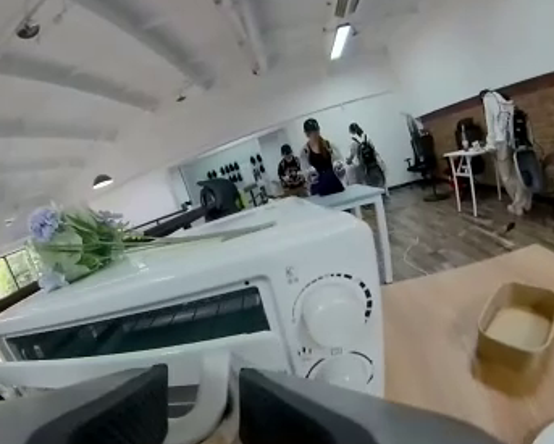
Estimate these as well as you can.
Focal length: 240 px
In the real scene, pixel (47, 129) and pixel (346, 191) are separated by 5.95 m, point to point.
The estimated depth of pixel (47, 129) from the camera is 3.72 m.
Measured from the camera, pixel (275, 60) is 5.43 m away.
Checking pixel (346, 191) against pixel (401, 222), the one with less depth is pixel (346, 191).
The depth of pixel (46, 108) is 3.18 m.
